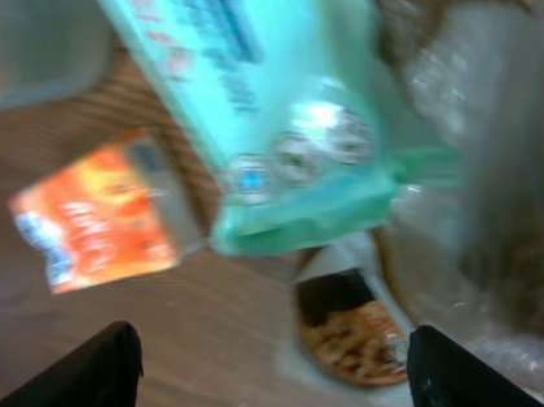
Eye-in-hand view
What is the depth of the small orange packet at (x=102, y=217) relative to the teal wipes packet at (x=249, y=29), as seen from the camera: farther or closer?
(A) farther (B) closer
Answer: (A)
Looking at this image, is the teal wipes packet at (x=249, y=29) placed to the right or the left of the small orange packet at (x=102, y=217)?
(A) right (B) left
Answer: (A)
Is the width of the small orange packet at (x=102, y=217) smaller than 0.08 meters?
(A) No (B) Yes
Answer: (B)
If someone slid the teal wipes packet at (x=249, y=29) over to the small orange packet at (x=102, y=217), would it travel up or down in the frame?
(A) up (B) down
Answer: (B)
